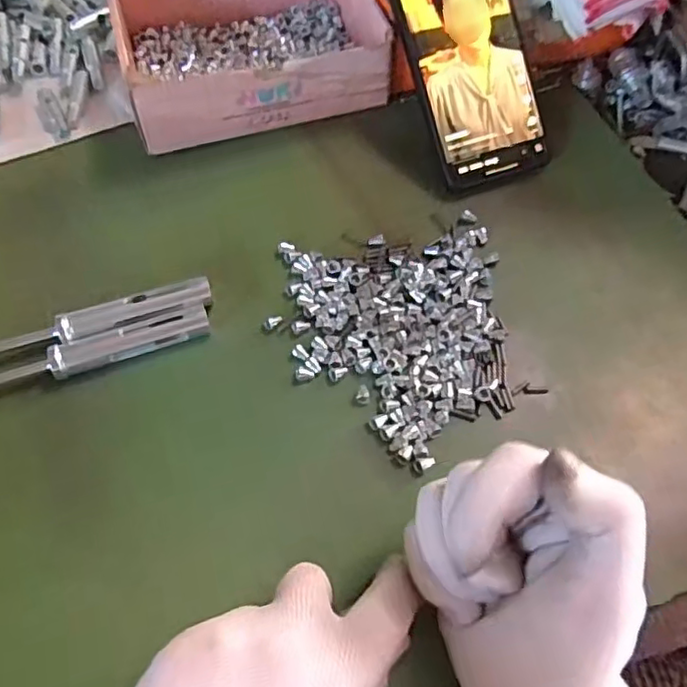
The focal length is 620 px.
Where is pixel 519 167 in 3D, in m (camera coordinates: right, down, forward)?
(0.116, -0.116, 0.408)

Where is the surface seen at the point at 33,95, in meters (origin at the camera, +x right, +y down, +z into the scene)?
(-0.230, -0.184, 0.442)

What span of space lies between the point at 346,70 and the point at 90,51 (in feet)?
0.68

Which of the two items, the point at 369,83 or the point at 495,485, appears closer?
the point at 495,485

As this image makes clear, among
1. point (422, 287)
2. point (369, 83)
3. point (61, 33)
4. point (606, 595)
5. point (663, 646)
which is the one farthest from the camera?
point (61, 33)

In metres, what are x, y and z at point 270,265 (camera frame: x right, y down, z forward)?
(-0.045, -0.048, 0.379)

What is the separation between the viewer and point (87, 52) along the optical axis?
0.45 metres

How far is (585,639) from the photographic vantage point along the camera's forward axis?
0.699 ft

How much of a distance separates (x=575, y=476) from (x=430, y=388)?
132 millimetres

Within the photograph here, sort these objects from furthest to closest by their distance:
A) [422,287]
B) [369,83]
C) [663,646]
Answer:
1. [369,83]
2. [422,287]
3. [663,646]

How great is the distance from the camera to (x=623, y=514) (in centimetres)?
21.1

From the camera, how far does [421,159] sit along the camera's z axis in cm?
41.6

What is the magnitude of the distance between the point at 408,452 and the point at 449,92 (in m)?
0.23

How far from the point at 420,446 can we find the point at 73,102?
345 mm

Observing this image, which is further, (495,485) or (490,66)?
(490,66)

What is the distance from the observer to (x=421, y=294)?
36.6 cm

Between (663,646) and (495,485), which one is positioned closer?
(495,485)

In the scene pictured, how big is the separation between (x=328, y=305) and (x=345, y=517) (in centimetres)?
12.1

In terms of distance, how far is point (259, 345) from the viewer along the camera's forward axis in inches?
13.95

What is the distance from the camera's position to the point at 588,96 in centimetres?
45.1

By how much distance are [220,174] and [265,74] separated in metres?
0.07

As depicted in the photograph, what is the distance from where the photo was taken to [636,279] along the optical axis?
375 millimetres

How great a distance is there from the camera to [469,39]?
15.46 inches
